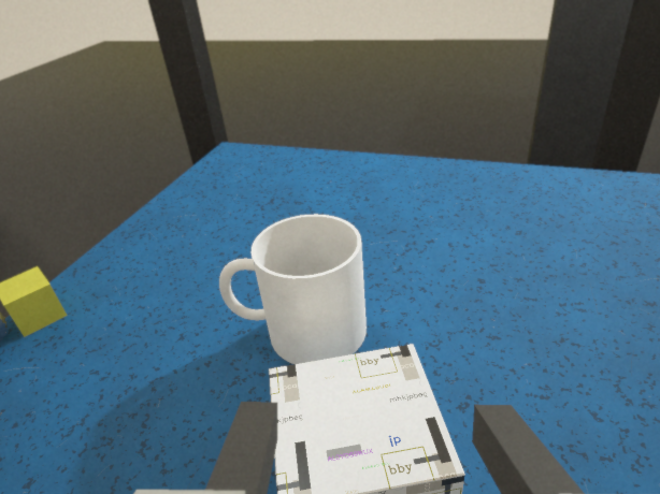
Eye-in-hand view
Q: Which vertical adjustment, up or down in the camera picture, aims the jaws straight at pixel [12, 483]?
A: Down.
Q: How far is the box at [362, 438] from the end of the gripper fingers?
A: Roughly 17.5 centimeters.
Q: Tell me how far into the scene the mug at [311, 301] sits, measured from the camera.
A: Around 38.5 centimeters.
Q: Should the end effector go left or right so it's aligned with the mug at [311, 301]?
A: Easy: left.
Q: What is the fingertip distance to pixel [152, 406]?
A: Around 31.7 centimeters to pixel [152, 406].
